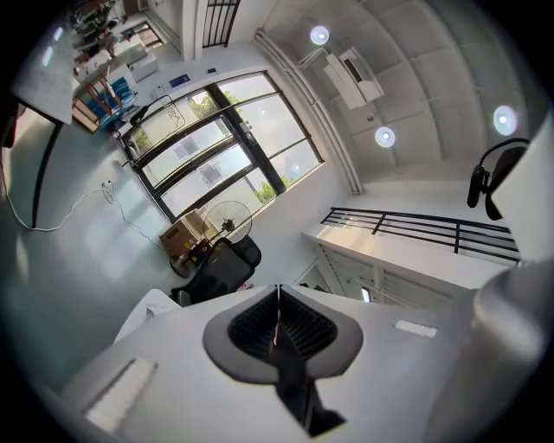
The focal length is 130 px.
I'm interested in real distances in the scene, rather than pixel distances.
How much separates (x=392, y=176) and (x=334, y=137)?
2.014 metres

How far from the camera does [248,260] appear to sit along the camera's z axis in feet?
3.655

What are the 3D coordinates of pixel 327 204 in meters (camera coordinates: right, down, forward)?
(1.521, -0.494, 3.734)

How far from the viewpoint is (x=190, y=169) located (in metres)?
2.458

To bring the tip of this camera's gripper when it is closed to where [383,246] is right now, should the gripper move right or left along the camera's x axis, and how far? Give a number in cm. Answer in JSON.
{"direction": "right", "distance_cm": 168.7}

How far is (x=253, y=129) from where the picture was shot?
113.01 inches

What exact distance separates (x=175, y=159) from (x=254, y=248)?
110.83 inches

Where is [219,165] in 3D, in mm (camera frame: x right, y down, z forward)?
(-1306, -1270, 2716)

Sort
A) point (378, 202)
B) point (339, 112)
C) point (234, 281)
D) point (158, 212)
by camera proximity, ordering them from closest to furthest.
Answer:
1. point (234, 281)
2. point (158, 212)
3. point (378, 202)
4. point (339, 112)

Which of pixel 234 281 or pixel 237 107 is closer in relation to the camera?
pixel 234 281

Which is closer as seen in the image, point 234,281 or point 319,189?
point 234,281

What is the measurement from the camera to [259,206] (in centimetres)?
320.2

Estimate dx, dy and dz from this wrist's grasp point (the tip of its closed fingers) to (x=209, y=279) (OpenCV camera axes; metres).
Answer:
(-0.512, 0.392, 0.768)

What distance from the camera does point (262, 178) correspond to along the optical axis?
315.8 centimetres

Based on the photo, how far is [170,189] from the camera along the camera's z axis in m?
2.334

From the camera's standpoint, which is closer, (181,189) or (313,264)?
(181,189)

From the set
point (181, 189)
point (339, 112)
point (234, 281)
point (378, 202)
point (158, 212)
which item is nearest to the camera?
point (234, 281)

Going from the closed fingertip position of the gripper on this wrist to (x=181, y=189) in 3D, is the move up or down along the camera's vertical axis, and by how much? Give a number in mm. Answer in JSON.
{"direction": "up", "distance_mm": 739}

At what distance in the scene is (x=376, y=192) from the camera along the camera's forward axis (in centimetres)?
321.9

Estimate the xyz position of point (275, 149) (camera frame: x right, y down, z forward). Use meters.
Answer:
(-0.025, -1.898, 3.185)

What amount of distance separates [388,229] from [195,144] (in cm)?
441.0

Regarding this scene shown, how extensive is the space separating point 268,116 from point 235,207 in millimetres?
2692

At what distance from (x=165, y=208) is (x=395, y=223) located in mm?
4760

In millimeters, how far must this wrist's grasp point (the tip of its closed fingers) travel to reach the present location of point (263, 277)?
3342

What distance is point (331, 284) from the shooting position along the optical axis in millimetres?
4195

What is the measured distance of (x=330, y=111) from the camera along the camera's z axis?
3168 mm

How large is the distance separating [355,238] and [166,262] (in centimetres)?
312.5
